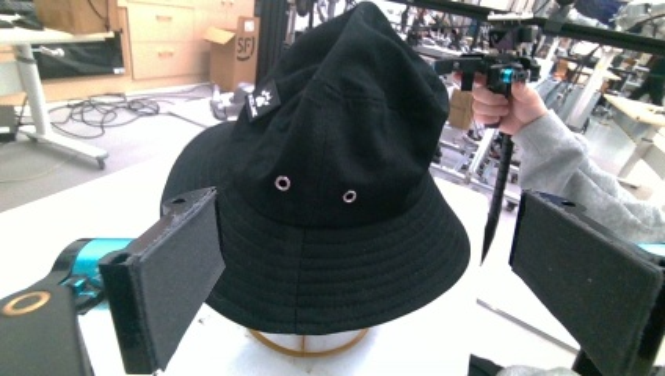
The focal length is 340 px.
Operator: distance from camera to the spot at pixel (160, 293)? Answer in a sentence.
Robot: It's roughly 67 millimetres from the lens.
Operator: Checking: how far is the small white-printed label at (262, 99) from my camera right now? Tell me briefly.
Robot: Somewhere near 261 millimetres.
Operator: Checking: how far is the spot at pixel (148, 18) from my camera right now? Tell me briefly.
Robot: 2538 millimetres, roughly.
